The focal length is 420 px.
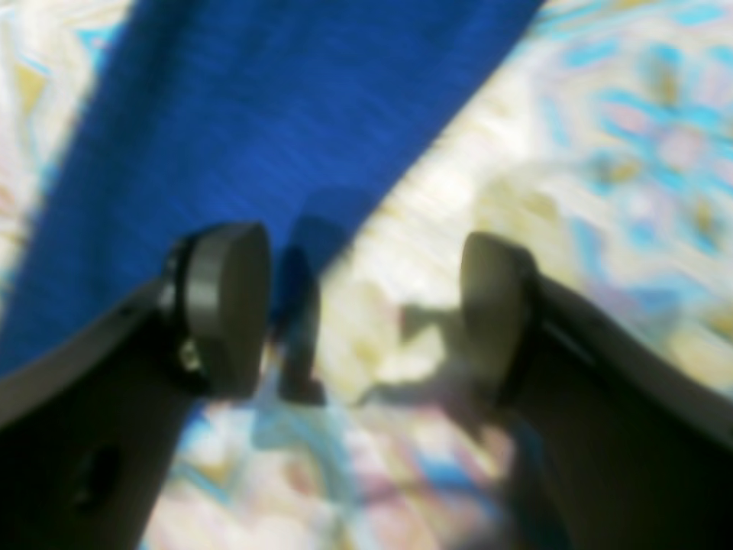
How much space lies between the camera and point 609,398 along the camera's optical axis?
0.064 metres

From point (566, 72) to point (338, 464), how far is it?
156 mm

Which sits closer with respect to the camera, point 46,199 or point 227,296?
point 227,296

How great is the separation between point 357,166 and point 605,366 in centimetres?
10.5

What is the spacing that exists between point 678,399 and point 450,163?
0.346 ft

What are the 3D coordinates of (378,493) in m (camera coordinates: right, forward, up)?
(0.004, 0.144, -0.075)

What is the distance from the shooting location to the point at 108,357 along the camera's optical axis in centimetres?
6.6

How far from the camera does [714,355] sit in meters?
0.140

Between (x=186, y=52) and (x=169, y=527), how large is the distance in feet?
0.561

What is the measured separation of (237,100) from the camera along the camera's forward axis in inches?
5.88

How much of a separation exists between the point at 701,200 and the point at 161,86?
0.192 meters

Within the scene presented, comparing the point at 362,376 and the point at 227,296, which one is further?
the point at 362,376

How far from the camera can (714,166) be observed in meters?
0.142

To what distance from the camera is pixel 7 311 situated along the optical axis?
0.492ft

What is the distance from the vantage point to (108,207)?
148mm

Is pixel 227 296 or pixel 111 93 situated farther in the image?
pixel 111 93

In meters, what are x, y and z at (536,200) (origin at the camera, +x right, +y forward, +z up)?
(0.058, 0.144, 0.025)

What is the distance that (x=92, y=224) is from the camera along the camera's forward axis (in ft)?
0.486

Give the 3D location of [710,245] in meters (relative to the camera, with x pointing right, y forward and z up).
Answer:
(0.115, 0.141, 0.010)

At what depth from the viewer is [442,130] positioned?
5.75 inches

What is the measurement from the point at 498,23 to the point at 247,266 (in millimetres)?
123
